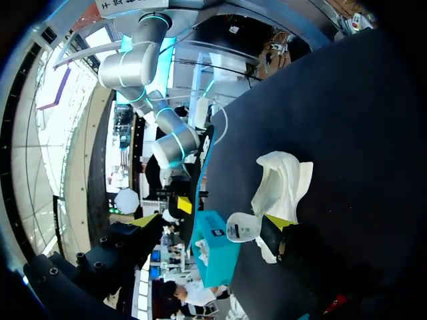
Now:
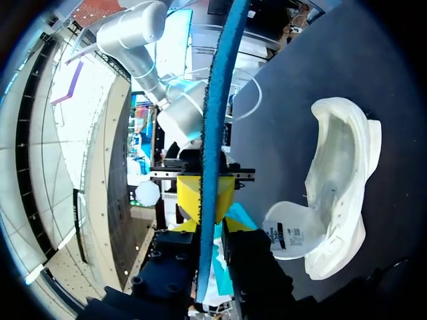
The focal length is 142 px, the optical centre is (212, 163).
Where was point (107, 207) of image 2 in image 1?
[86, 215]
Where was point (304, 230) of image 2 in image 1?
[252, 228]
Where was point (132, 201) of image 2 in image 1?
[111, 208]
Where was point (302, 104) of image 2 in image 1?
[263, 137]
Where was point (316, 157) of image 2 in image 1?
[260, 187]
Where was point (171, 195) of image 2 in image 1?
[150, 202]
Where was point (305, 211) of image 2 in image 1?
[253, 217]
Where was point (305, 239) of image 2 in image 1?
[252, 234]
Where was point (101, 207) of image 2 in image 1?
[80, 214]
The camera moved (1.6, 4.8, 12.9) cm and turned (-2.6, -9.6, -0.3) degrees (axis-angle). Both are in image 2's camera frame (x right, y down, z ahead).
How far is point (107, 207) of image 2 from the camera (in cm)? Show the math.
Match in image 1: (86, 215)
Lens distortion: too large to triangulate
Depth ≈ 459.1 cm
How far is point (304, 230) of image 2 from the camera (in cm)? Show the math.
Match in image 1: (252, 228)
Lens distortion: too large to triangulate
Depth ≈ 13.4 cm
